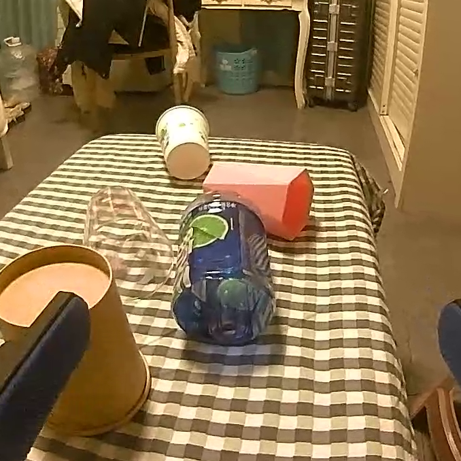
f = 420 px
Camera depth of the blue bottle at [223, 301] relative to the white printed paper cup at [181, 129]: closer.
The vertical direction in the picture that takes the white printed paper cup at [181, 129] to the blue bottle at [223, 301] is down.
